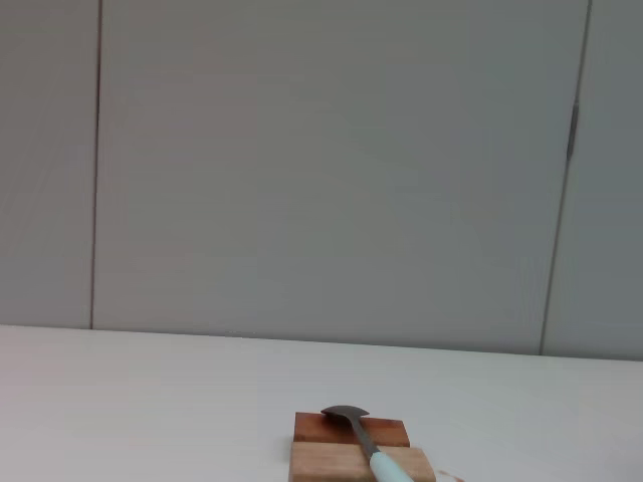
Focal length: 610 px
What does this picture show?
A utensil with a dark head and a pale blue-green handle rests on a two-toned wooden block on a white surface, in front of plain grey panels.
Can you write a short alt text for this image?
A dark-headed utensil with a pale handle lies on a wooden block on a white tabletop.
Which of the blue spoon @ <369, 446> and point <208, 321> is at the front, depth-wise?
It's the blue spoon @ <369, 446>.
What's the camera's distance to point <601, 276>?
Point <601, 276> sits about 55.4 centimeters away.
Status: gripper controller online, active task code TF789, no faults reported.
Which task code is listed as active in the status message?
The active task code is TF789.
